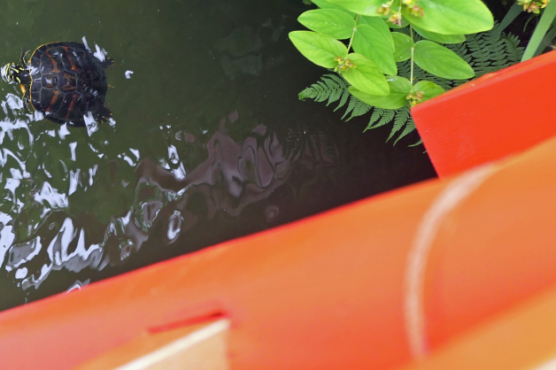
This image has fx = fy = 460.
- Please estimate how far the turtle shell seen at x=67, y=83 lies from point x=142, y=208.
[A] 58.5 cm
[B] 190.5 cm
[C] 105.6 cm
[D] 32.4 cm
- [D]
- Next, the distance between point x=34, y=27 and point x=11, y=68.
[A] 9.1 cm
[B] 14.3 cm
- [A]
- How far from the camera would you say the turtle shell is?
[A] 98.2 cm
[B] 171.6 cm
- [A]
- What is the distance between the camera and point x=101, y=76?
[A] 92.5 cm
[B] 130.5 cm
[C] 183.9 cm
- [A]
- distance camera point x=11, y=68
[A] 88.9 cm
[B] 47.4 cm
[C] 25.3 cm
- [A]
